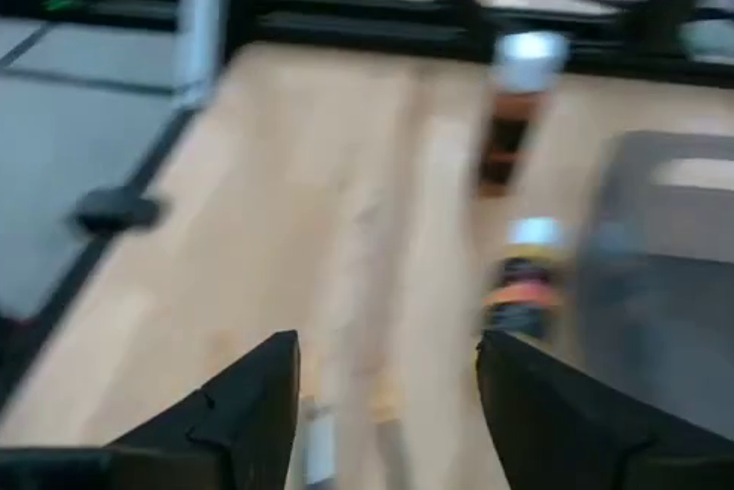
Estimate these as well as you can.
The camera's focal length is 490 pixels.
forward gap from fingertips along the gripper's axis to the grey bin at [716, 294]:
15.5cm
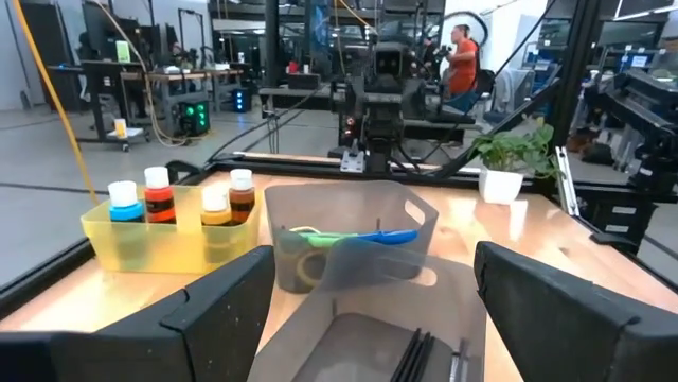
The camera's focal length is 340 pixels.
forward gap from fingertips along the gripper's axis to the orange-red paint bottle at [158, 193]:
32.5cm
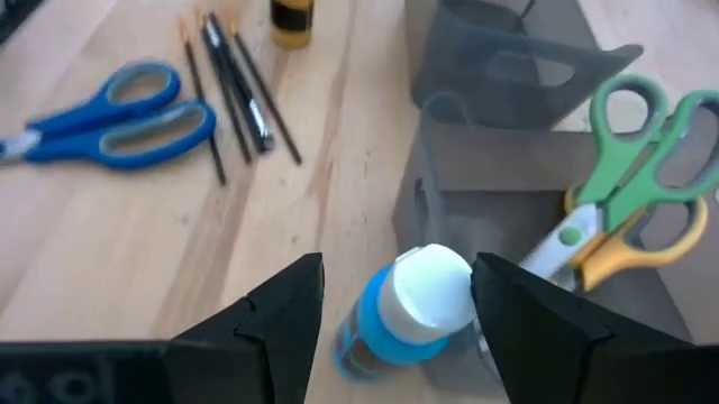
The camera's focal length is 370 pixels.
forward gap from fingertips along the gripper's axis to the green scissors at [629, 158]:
10.5cm
